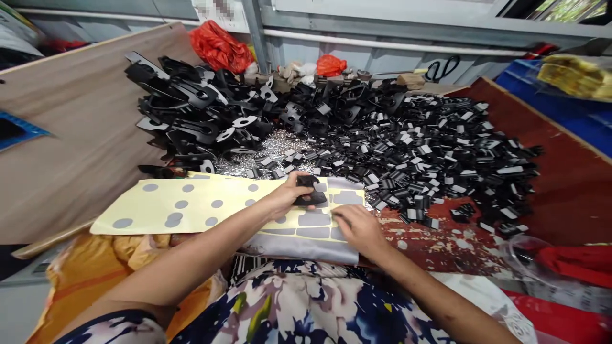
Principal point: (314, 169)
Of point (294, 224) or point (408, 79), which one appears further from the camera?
point (408, 79)

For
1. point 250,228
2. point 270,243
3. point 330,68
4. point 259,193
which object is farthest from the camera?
point 330,68

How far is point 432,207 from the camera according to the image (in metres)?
0.42

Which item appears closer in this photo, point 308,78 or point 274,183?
point 274,183

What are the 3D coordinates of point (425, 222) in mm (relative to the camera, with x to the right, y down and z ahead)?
(289, 182, 389)

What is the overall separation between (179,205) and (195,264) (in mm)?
234

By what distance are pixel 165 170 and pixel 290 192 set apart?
0.43 metres

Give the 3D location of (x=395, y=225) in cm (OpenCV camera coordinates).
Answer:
(21.7, 19.3, 39.6)

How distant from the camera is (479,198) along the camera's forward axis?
17.19 inches

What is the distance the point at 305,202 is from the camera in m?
0.32

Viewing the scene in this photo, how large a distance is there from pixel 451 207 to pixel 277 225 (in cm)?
48.9

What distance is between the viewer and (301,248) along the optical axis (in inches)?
13.01

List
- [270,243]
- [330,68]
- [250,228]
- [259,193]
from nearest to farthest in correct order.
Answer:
[250,228], [270,243], [259,193], [330,68]

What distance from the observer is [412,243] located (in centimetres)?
37.1

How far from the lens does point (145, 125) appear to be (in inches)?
15.06

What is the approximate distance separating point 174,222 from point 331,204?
0.37m

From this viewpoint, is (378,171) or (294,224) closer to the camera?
(294,224)

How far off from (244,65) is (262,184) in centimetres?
66.4

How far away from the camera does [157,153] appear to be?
43.1cm

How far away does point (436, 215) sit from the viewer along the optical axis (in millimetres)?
414

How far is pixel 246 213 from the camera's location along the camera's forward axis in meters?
0.26

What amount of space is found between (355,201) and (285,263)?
240 mm

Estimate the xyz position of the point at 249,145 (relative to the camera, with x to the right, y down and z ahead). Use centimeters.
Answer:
(-20.5, -10.3, 47.5)
